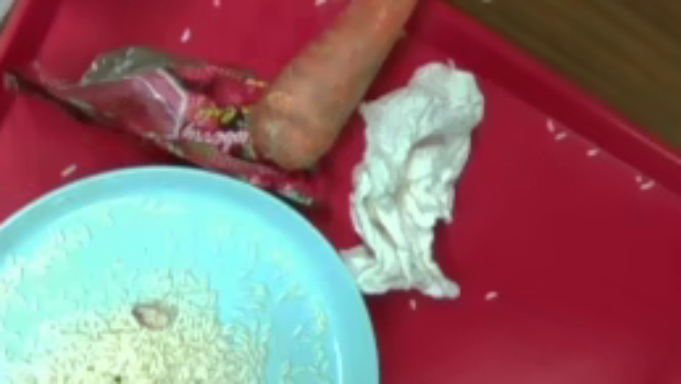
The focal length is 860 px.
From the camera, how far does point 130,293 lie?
0.34m

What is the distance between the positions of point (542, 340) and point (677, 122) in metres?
0.14

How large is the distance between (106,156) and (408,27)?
14.5 cm

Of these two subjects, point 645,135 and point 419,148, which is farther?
point 645,135

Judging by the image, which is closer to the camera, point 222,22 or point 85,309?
point 85,309

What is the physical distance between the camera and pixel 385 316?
1.270ft

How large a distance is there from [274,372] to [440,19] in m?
0.17

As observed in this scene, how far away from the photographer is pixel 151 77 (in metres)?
0.34

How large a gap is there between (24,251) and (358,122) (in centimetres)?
14.9

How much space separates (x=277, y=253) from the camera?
35.7 cm

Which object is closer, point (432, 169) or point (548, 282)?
point (432, 169)

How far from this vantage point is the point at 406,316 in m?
0.39

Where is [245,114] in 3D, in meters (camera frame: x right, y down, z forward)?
(-0.040, -0.032, 0.359)

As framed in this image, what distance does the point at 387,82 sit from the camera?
386mm

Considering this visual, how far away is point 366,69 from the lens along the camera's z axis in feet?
1.15

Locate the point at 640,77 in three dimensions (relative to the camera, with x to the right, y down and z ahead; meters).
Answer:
(0.154, -0.058, 0.443)

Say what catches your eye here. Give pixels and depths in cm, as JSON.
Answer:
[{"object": "tissue", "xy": [411, 182], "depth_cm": 36.2}, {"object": "orange carrot", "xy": [348, 27], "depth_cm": 34.8}, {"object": "pale blue plate", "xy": [280, 277], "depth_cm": 36.0}, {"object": "wrapper", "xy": [151, 98], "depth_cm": 34.3}]

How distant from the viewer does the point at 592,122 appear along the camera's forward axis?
0.42 metres
